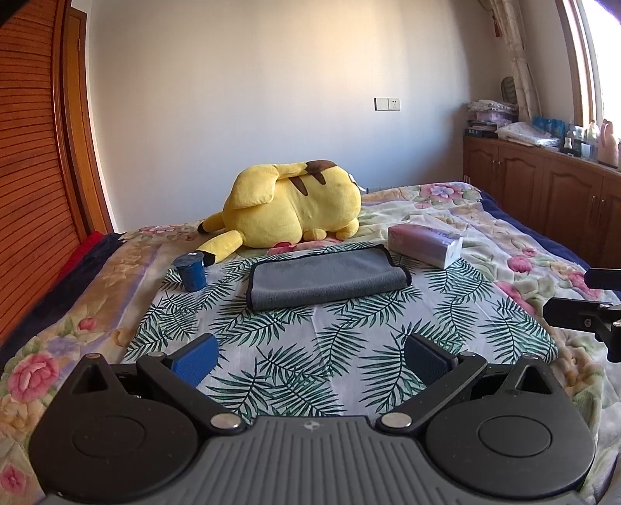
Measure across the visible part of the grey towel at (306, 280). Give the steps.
Real span ≈ 28.9 cm
Edge pixels: (248, 288), (401, 267)
Apparent span = sqrt((401 - 248)^2 + (288 - 267)^2) = 154 px
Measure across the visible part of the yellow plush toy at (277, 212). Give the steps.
Real span ≈ 21.7 cm
Edge pixels: (269, 164), (283, 242)
Apparent span = sqrt((283 - 269)^2 + (242 - 164)^2) = 79 px
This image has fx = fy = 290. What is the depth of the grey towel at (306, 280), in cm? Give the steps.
Depth = focal length * real span / apparent span = 290 * 28.9 / 154 = 54.4 cm
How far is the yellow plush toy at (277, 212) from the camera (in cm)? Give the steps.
Depth = focal length * real span / apparent span = 290 * 21.7 / 79 = 79.7 cm
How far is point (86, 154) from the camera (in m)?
1.296
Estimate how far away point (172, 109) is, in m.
1.413
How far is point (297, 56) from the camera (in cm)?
137.8
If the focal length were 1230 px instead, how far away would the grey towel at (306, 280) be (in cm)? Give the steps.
Depth = focal length * real span / apparent span = 1230 * 28.9 / 154 = 230.8 cm
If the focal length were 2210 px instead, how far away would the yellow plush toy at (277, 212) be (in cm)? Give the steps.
Depth = focal length * real span / apparent span = 2210 * 21.7 / 79 = 607.1 cm
